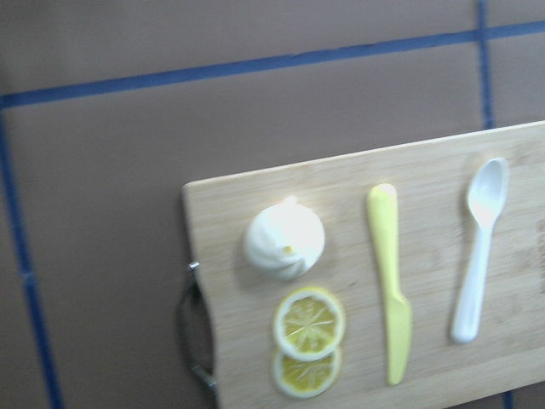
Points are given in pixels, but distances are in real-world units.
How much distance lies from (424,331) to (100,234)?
288mm

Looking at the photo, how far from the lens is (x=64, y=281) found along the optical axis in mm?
315

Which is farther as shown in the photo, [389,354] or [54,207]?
[389,354]

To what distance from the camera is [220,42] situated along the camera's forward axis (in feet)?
1.037

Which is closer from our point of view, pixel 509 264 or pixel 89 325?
pixel 89 325

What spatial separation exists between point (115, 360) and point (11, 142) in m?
0.190

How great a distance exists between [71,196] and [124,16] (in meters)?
0.145

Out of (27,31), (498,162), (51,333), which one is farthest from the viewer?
(498,162)

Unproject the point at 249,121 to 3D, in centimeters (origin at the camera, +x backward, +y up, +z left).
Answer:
(-32.4, 7.0, 2.0)

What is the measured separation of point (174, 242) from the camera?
32.4 cm

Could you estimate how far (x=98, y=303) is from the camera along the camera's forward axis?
320mm

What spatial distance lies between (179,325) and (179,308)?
15 mm

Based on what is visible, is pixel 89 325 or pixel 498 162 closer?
pixel 89 325

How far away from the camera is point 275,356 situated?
326mm

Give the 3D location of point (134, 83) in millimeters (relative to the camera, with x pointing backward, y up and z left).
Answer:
(-310, 97, 108)

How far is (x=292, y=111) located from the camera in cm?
32.9

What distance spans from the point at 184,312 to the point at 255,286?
6.4cm

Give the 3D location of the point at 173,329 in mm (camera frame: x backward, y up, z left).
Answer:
(-330, -102, 83)

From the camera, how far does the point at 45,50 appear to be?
0.299 meters

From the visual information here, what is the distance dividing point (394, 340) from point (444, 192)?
0.136 m

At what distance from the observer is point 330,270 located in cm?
33.3

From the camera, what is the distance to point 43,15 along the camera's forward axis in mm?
297

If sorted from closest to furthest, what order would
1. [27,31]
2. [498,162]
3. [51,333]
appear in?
1. [27,31]
2. [51,333]
3. [498,162]
